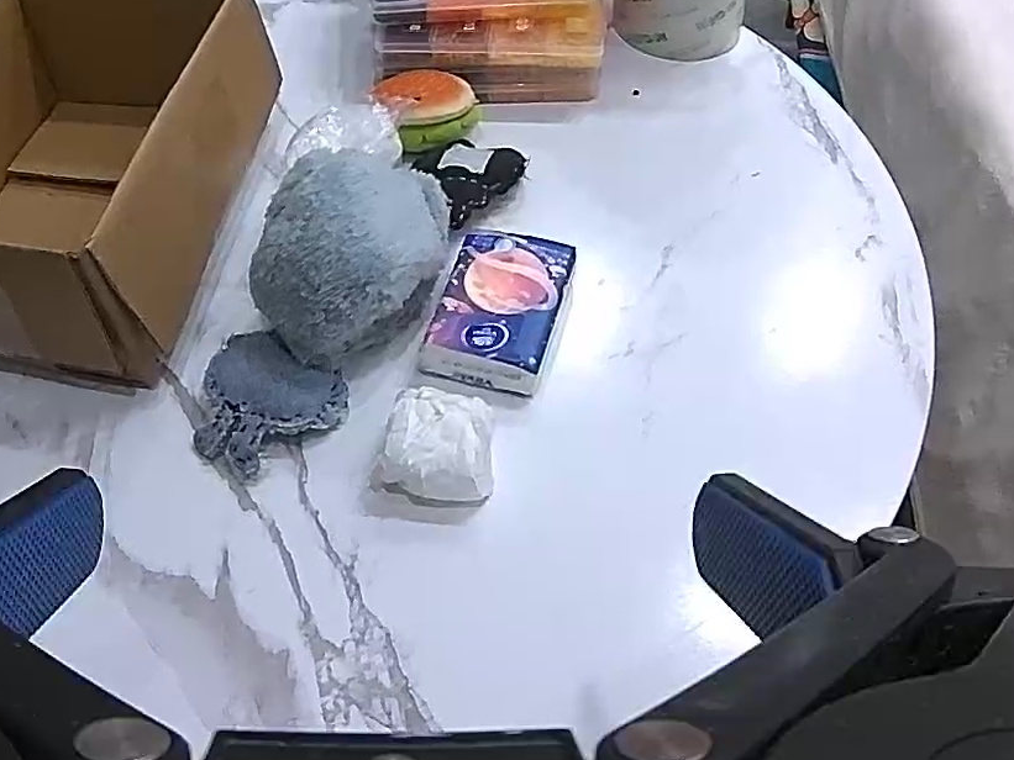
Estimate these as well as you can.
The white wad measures 44 mm across.
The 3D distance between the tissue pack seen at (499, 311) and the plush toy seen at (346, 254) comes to 76 mm.
